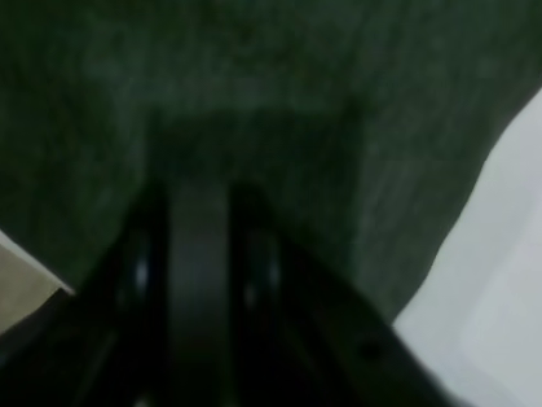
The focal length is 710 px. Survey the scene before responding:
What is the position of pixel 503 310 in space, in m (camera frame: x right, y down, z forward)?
(0.051, 0.024, 0.161)

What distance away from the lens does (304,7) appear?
0.147 meters

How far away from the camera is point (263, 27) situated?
0.149m

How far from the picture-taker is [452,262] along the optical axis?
0.161 m

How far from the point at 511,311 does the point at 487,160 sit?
0.113 ft

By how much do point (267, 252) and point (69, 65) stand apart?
0.085 m

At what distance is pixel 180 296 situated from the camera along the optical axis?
92 millimetres

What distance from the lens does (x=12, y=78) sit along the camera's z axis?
0.162 m

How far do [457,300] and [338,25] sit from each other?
65 mm

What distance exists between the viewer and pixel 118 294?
0.290 feet

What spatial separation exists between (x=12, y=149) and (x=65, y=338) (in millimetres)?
94

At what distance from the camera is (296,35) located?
0.486ft

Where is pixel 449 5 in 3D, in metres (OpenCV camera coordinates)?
(0.033, -0.037, 0.144)

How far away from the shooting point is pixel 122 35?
0.509 feet

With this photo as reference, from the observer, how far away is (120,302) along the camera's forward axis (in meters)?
0.087

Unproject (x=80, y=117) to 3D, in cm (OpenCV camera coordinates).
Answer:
(-4.3, -1.9, 15.9)
